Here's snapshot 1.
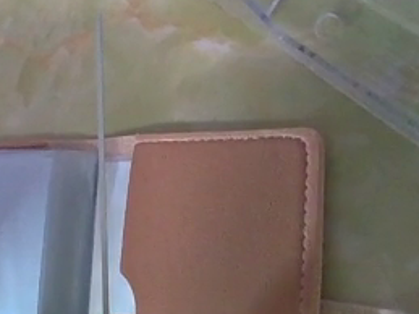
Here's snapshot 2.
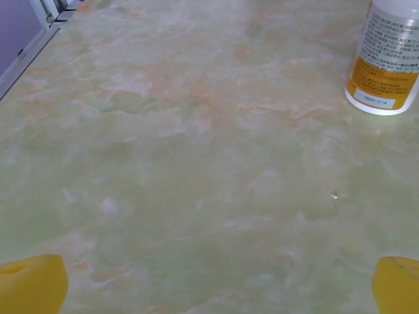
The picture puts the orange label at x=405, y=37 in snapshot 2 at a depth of 18.2 cm.
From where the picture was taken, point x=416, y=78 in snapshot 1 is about 15.9 cm away.
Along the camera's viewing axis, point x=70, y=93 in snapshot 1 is 22.4 cm out.
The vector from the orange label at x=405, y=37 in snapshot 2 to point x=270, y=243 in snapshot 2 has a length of 14.6 cm.
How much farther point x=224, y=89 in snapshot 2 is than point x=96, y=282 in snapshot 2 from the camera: 9.5 cm.
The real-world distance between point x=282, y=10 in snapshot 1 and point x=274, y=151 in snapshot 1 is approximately 4.0 cm.
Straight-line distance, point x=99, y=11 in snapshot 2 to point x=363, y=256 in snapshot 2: 37.7 cm.
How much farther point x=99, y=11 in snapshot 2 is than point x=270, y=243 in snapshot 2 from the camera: 20.3 cm.
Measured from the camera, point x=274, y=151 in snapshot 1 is 17.5 cm away.
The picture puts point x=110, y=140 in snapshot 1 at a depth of 20.8 cm.
